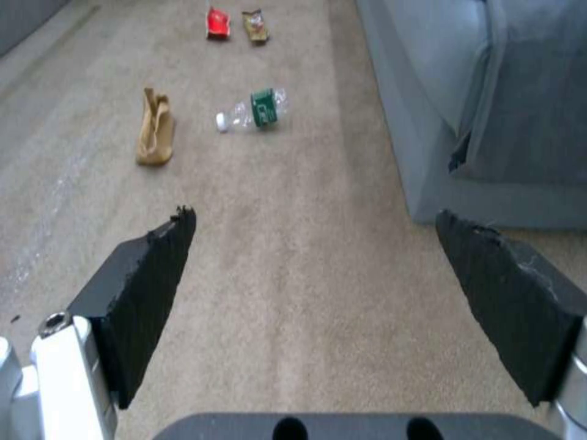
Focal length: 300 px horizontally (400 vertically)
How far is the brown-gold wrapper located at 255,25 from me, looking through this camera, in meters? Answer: Approximately 1.077 meters
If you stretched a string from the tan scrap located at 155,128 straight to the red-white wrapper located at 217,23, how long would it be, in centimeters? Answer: Approximately 49.1 centimeters
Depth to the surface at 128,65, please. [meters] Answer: Approximately 0.951 meters
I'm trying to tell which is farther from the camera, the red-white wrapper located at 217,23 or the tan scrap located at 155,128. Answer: The red-white wrapper
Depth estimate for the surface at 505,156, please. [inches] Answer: Approximately 15.4 inches
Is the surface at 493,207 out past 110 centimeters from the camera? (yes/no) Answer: No
